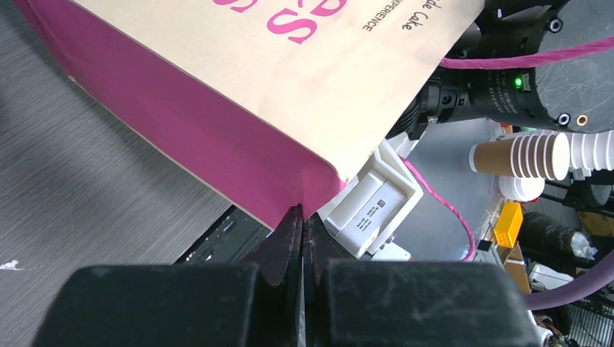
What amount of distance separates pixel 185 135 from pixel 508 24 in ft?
0.552

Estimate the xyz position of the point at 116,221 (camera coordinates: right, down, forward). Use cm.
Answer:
(-18.2, 4.4, 29.8)

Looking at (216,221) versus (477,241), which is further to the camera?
(477,241)

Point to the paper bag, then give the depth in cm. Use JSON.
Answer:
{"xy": [289, 87], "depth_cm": 11.9}

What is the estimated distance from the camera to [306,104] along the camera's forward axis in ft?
0.380

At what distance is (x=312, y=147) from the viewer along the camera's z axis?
0.353ft

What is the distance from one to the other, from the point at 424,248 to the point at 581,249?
291.4cm

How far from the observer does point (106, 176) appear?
0.292 meters

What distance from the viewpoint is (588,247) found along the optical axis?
2.641 m

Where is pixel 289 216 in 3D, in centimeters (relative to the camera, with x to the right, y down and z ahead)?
(-0.7, 1.7, 12.7)

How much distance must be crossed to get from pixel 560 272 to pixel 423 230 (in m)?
3.141

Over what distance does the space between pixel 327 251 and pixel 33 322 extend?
31.3 cm

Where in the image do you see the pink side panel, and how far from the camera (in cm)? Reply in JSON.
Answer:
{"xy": [181, 137], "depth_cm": 17.8}

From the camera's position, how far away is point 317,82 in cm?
12.0

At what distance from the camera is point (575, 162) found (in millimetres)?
624

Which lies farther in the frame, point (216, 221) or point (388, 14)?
point (216, 221)

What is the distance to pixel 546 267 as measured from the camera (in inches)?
112.65

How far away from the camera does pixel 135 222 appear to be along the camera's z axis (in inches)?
12.10

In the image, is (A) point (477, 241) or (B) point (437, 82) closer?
(B) point (437, 82)
